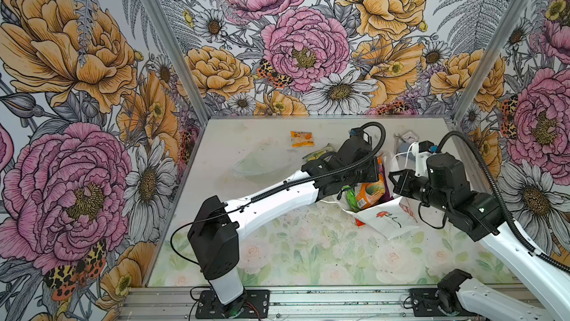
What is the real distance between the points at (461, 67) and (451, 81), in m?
0.070
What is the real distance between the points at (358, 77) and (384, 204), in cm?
60.8
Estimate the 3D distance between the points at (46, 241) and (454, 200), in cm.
83.2
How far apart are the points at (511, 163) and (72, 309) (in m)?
1.319
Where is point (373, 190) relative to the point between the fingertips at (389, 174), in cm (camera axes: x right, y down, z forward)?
-4.9, 4.1, -1.8
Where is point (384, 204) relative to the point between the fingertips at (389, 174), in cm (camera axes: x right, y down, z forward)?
-3.1, 6.8, -6.6
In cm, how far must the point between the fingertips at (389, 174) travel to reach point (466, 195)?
22.5
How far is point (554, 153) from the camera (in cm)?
76.6
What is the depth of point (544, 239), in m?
0.801
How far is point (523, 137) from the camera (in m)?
0.887
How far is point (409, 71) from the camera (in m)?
1.086
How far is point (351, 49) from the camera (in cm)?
101.5
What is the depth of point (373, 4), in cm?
88.9
